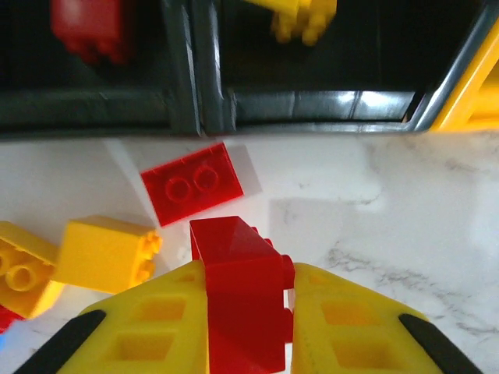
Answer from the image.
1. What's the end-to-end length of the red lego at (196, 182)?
about 4.7 cm
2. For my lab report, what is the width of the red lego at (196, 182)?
about 3.1 cm
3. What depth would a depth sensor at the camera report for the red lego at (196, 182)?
about 16.6 cm
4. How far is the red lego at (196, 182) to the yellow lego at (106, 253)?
about 5.8 cm
